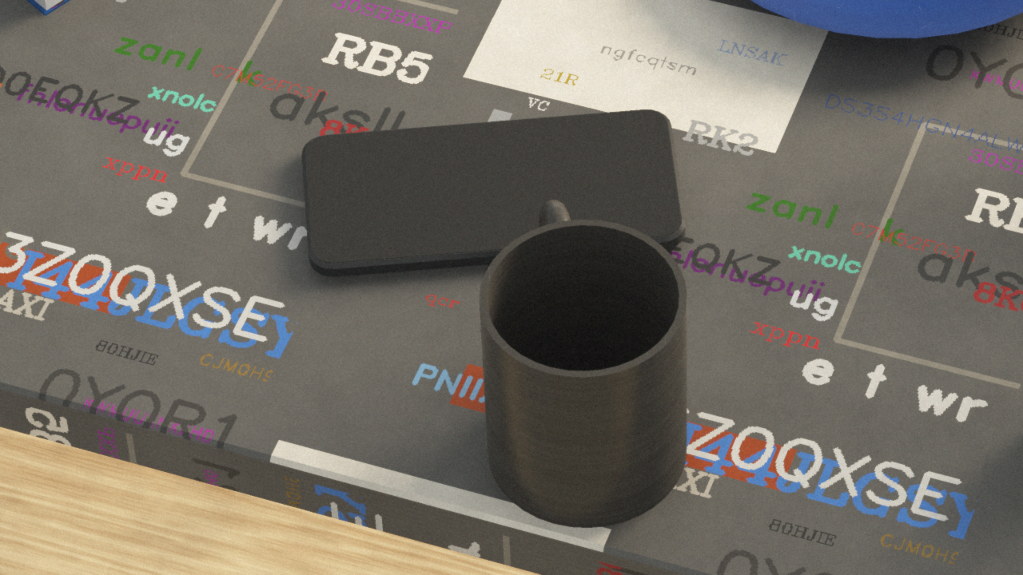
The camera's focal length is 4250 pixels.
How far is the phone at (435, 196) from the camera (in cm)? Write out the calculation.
Real span ≈ 15.7 cm
Edges: (305, 207), (678, 177)
Span in pixels = √((678 - 305)² + (207 - 177)²) = 374 px
Depth = focal length · real span / span in pixels = 4250 · 15.7 / 374 = 178.4 cm
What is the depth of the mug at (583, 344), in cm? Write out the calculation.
Real span ≈ 12.2 cm
Edges: (583, 220), (583, 527)
Span in pixels = 527 - 220 = 307 px
Depth = focal length · real span / span in pixels = 4250 · 12.2 / 307 = 168.9 cm
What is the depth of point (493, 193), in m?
1.774
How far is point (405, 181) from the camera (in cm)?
178.0
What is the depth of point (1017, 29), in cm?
183.8
